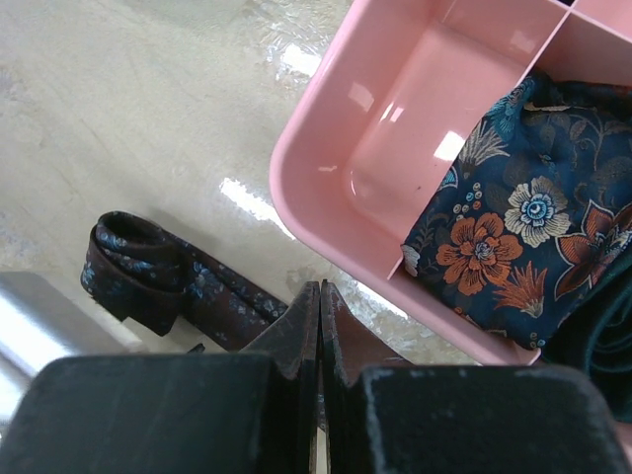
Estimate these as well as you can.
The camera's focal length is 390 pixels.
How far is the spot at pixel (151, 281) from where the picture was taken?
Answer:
It's about 23.9 cm away.
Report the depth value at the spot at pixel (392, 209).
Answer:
Approximately 22.0 cm.
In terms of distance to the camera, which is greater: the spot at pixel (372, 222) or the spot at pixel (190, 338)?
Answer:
the spot at pixel (190, 338)
